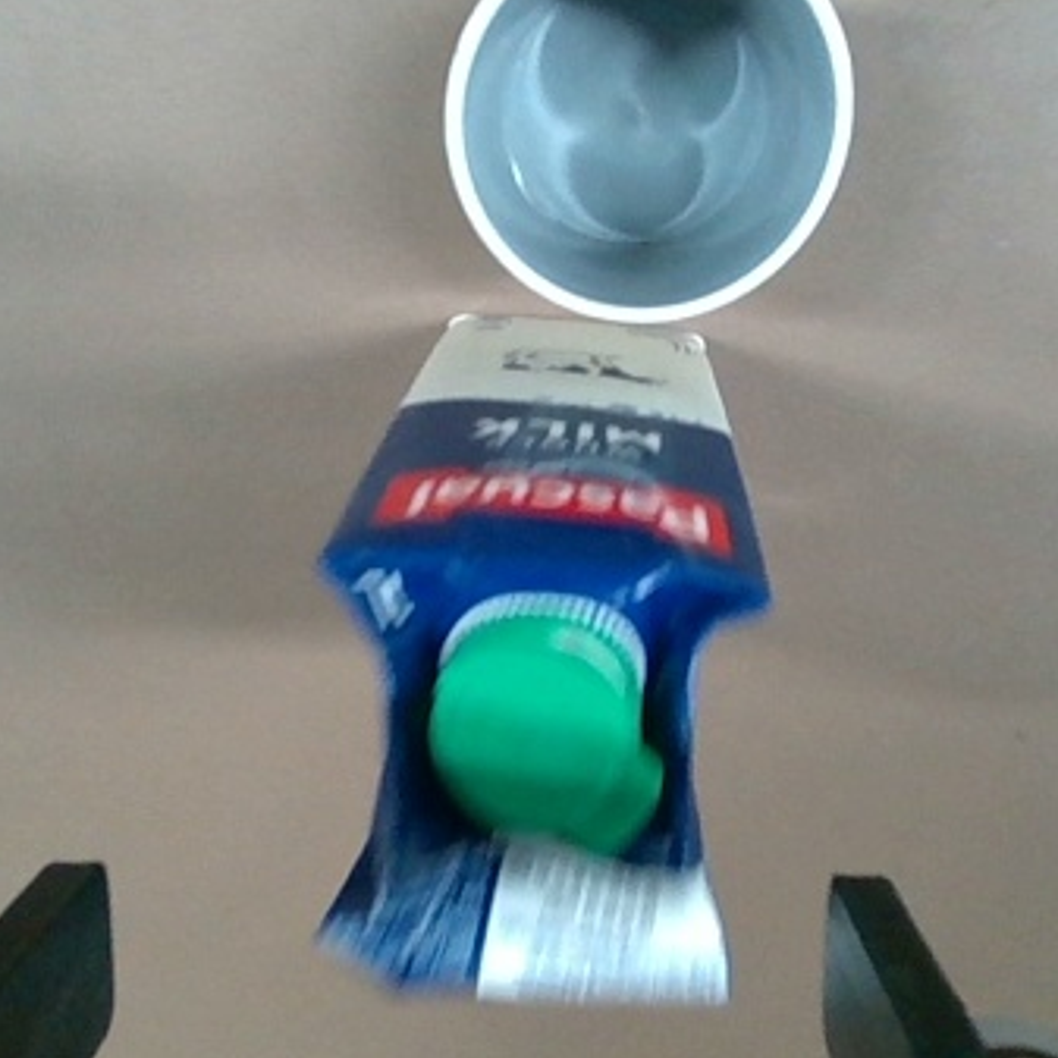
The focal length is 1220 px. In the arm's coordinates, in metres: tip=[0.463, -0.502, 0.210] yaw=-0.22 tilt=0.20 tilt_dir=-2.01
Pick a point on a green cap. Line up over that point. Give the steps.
Green cap: at (532, 736)
Going straight down, the gripper lands at: (482, 866)
Gap right in the picture ≈ 0.008 m
Gap up in the picture ≈ 0.018 m
Picture right, in the arm's axes = (cos(yaw), sin(yaw)) = (cos(-0.22), sin(-0.22)) = (0.976, -0.218)
Picture up, in the arm's axes = (-sin(yaw), cos(yaw)) = (0.218, 0.976)
Move = gap right * picture right + gap up * picture up = 0.008 * (0.976, -0.218) + 0.018 * (0.218, 0.976) = (0.012, 0.016) m
Target = tip + move = (0.463, -0.502) + (0.012, 0.016) = (0.475, -0.486) m
Length of the move = sqrt(0.012^2 + 0.016^2) = 0.02000 m
Lined up before the move (within 0.02 m)? 0.02000 >= 0.02, so no
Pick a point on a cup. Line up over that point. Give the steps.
Cup: at (651, 67)
Going straight down, the gripper lands at: (482, 866)
Gap right in the picture ≈ 0.033 m
Gap up in the picture ≈ 0.120 m
Picture right, in the arm's axes = (cos(yaw), sin(yaw)) = (cos(-0.22), sin(-0.22)) = (0.976, -0.218)
Picture up, in the arm's axes = (-sin(yaw), cos(yaw)) = (0.218, 0.976)
Move = gap right * picture right + gap up * picture up = 0.033 * (0.976, -0.218) + 0.120 * (0.218, 0.976) = (0.058, 0.110) m
Target = tip + move = (0.463, -0.502) + (0.058, 0.110) = (0.521, -0.392) m
Length of the move = sqrt(0.058^2 + 0.110^2) = 0.124 m
Lined up before the move (within 0.02 m)? 0.124 >= 0.02, so no
